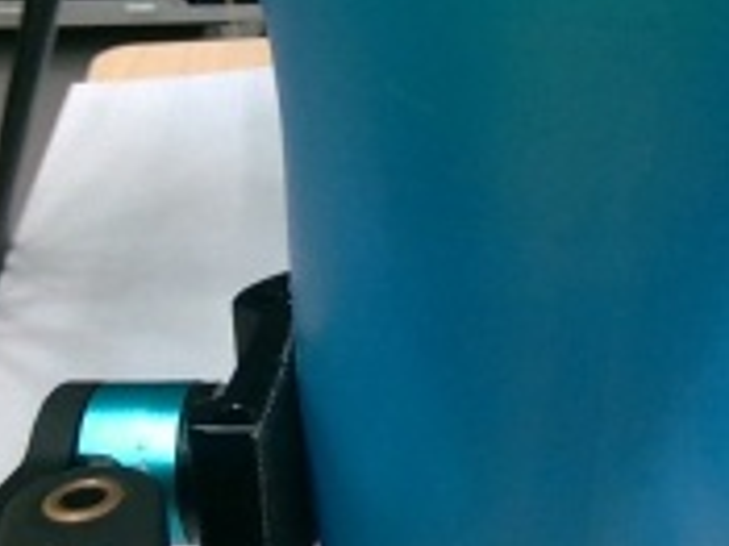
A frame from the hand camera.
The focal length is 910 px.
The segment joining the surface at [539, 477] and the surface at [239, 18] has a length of 2269 millimeters.
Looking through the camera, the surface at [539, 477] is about 66 millimeters away.
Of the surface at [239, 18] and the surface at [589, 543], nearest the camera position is the surface at [589, 543].
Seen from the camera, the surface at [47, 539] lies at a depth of 63 millimeters.
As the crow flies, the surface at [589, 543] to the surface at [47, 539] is 39 millimeters.
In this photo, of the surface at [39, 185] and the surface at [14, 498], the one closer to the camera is the surface at [14, 498].
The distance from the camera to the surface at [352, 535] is 79 millimeters.
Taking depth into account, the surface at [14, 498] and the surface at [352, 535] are 28 millimeters apart.
